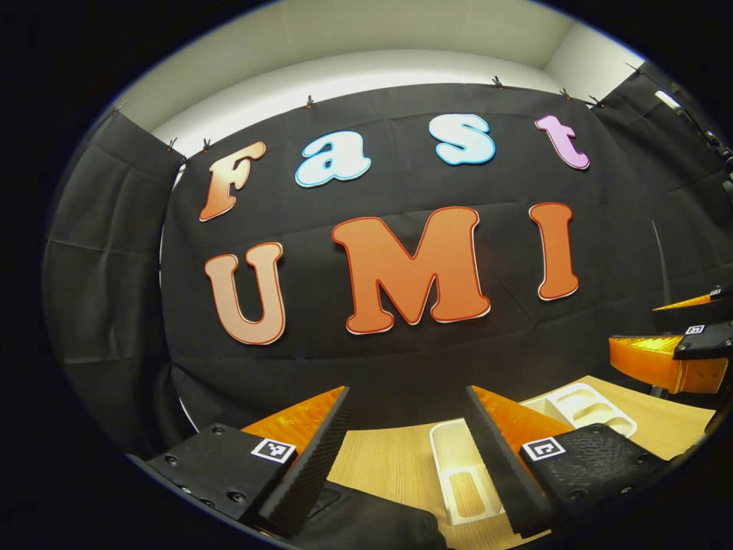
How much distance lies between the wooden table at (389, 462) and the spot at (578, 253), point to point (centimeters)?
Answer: 85.2cm
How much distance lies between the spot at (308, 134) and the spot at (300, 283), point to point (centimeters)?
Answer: 55.0cm
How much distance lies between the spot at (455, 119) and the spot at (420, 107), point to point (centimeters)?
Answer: 13.2cm
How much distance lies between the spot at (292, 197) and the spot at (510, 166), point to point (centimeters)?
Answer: 63.4cm
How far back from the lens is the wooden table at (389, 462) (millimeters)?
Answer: 446mm
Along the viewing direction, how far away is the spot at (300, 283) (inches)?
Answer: 24.8in
